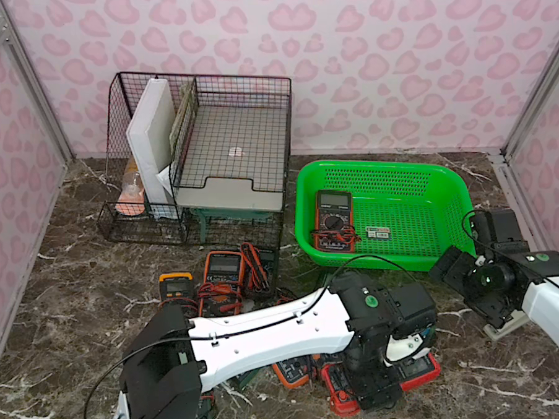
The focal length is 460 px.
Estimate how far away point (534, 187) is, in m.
1.185
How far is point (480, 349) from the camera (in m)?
0.897
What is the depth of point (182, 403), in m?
0.443
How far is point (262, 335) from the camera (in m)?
0.487
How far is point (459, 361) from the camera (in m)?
0.879
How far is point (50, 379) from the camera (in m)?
0.867
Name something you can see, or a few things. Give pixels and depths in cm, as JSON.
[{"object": "grey tray on rack", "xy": [226, 150], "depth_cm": 108.1}, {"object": "black wire mesh rack", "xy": [192, 158], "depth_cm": 106.4}]
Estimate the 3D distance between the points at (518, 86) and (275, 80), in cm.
59.0
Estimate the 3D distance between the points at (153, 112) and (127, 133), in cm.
7.3
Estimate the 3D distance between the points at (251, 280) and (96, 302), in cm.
32.8
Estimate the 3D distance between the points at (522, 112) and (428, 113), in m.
0.232
